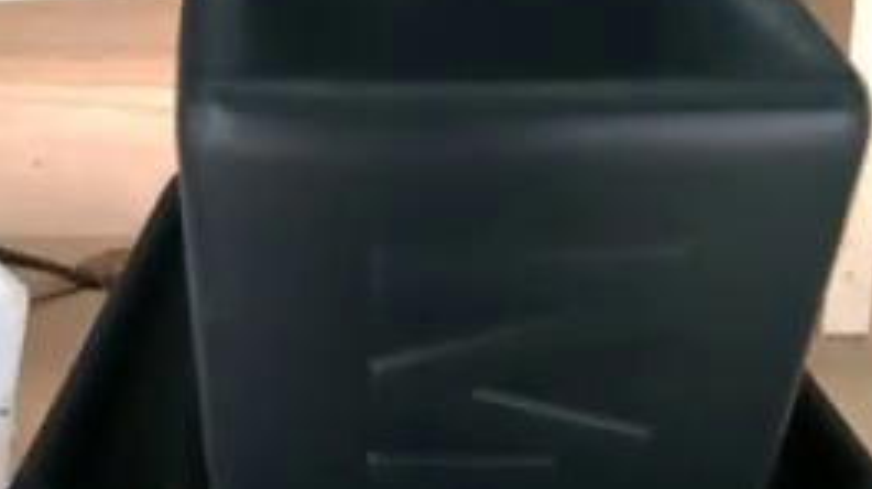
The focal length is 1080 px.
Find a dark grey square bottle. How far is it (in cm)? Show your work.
Location: (526, 104)
Opposite edges: (183, 171), (857, 171)
Apparent size = 857 - 183 = 674 px
True size ~ 3.5 cm
Distance from the camera = focal length * true size / apparent size = 1080 * 3.5 / 674 = 5.6 cm
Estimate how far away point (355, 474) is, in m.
0.066
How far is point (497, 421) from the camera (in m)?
0.064
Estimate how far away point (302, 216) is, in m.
0.056
